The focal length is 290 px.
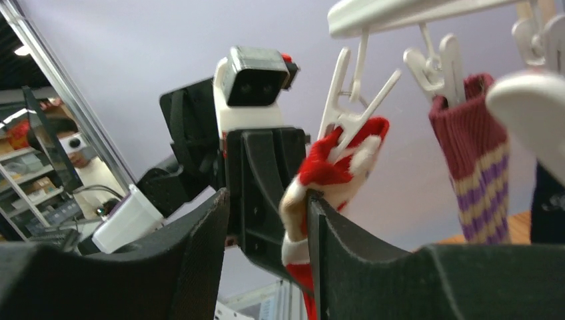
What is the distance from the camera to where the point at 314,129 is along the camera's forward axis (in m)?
0.661

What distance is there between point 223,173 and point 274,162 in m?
0.043

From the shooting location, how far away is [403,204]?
692 mm

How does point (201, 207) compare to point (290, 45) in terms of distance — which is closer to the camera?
point (201, 207)

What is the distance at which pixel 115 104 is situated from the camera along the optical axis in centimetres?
68.8

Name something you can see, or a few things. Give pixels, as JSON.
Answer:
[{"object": "white clip", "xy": [350, 113]}]

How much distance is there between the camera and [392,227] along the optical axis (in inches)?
28.05

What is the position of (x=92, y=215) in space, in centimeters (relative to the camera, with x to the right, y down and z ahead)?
(-43.1, 13.2, 65.5)

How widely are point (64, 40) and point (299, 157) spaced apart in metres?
0.722

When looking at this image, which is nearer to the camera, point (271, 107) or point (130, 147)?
point (271, 107)

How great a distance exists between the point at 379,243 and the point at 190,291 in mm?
55

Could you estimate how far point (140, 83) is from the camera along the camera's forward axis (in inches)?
26.29

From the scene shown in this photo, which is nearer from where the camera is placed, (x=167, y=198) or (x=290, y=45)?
(x=167, y=198)

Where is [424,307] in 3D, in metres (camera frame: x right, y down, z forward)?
(0.018, 0.019, 0.036)

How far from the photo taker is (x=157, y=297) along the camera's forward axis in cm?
6.1

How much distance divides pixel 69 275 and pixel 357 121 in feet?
0.403

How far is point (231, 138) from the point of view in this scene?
0.211 meters

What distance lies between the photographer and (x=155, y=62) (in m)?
0.650
